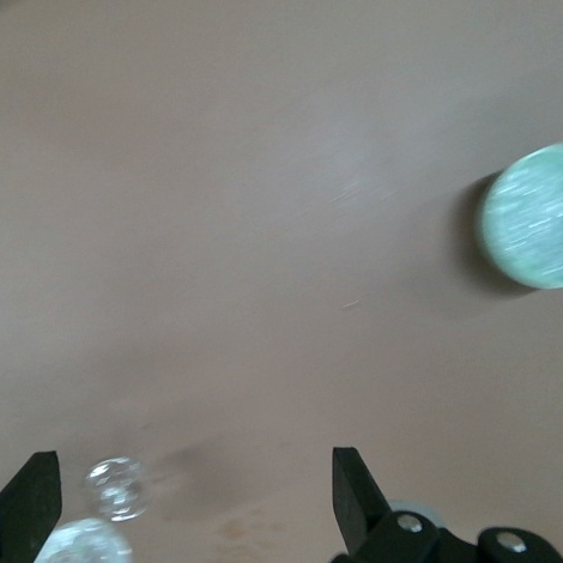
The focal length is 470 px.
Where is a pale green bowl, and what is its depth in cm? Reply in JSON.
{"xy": [543, 215], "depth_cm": 46.6}
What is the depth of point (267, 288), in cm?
49.6
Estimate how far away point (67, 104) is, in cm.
48.1
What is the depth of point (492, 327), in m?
0.500
